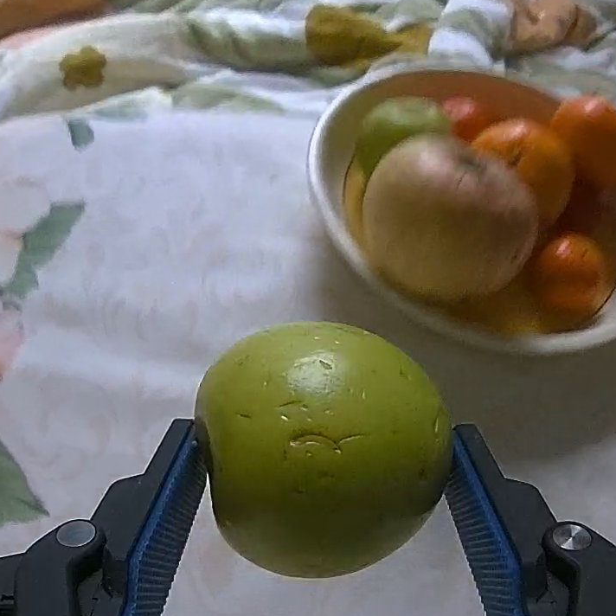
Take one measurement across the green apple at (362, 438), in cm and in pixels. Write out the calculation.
True size ≈ 4.8 cm
Opposite edges: (208, 473), (449, 420)
Size in the image = √((449 − 208)² + (473 − 420)²) = 247 px
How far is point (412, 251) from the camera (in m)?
0.20
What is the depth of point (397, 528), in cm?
9.2
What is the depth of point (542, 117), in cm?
30.9
